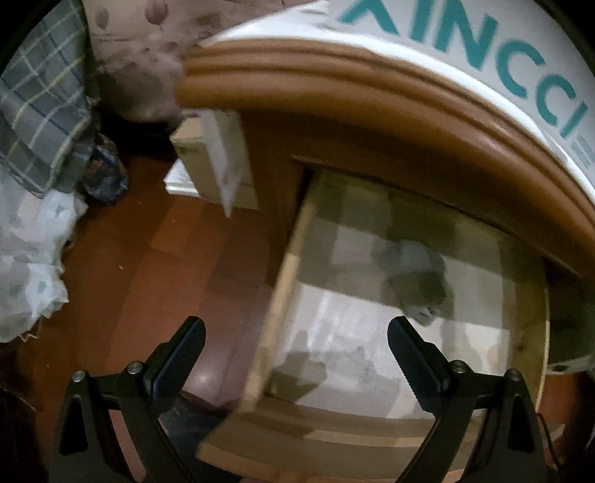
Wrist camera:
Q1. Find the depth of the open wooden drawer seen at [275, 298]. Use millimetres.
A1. 182 millimetres

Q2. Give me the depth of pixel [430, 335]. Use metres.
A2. 0.225 metres

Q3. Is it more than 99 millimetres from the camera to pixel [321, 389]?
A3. yes

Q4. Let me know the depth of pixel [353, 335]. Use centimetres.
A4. 23.0 centimetres

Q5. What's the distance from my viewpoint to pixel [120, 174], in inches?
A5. 23.6 inches

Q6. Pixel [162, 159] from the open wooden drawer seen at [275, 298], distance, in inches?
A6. 32.1 inches

